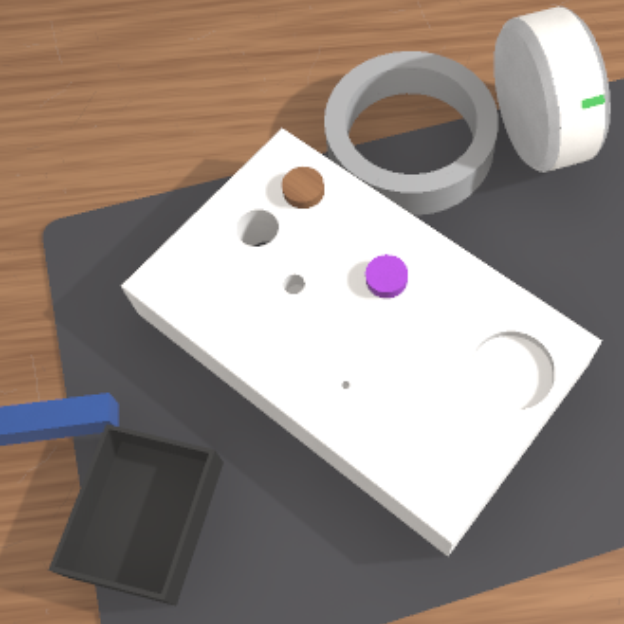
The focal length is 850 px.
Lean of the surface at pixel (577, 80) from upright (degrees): 57°
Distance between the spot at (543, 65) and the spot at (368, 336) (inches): 6.4 inches
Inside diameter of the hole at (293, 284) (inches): 0.4 inches
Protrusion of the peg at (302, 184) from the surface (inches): 0.3 inches
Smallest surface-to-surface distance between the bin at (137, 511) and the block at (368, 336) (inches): 1.3 inches
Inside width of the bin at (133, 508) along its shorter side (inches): 2.0 inches
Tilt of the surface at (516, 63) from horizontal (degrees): 90°
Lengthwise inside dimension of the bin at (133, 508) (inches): 2.6 inches
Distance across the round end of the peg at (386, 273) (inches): 0.8 inches
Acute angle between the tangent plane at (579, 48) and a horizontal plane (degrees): 12°
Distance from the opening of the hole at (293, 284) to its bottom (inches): 0.5 inches
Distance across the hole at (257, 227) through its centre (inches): 0.9 inches
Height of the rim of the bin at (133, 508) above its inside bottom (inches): 0.8 inches
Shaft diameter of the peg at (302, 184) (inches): 0.9 inches
